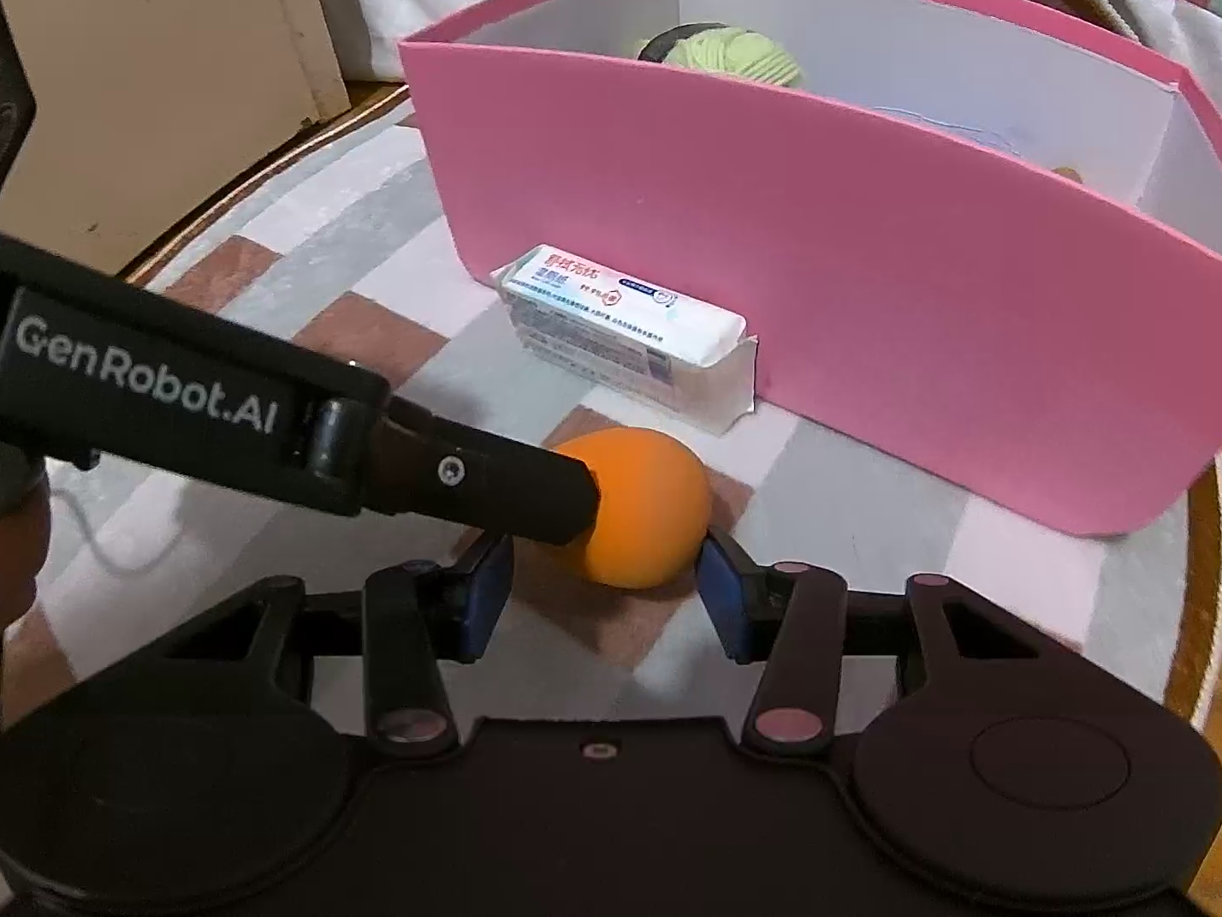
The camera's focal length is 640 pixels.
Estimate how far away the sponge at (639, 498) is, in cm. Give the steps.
Physical size ≈ 3.6 cm
Opposite edges: (630, 427), (651, 588)
Size in the image = √((651 − 630)² + (588 − 427)²) = 162 px
Distance = focal length × physical size ÷ size in the image = 640 × 3.6 ÷ 162 = 14.2 cm
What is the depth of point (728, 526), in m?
0.183
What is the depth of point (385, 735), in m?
0.055
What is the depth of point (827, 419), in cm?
19.7
